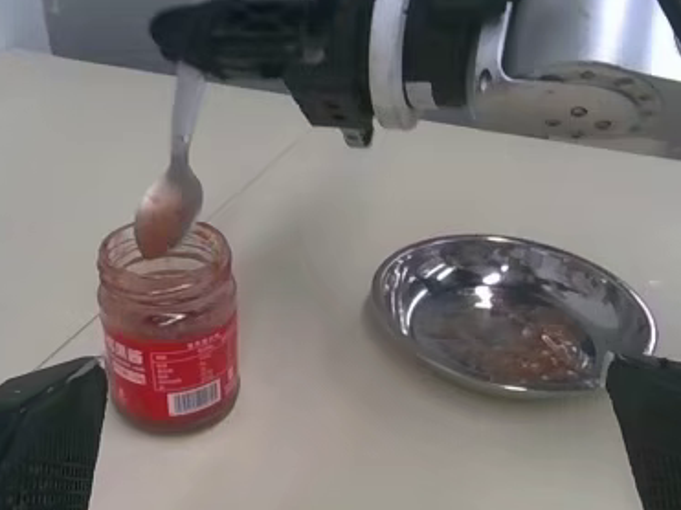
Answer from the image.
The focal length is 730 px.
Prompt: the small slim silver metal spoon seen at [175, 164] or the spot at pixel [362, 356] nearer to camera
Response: The small slim silver metal spoon seen at [175, 164]

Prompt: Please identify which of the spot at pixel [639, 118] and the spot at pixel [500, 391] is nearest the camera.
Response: The spot at pixel [639, 118]

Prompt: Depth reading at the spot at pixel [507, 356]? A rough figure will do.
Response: 357 millimetres

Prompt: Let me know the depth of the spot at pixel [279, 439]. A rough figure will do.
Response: 302 millimetres

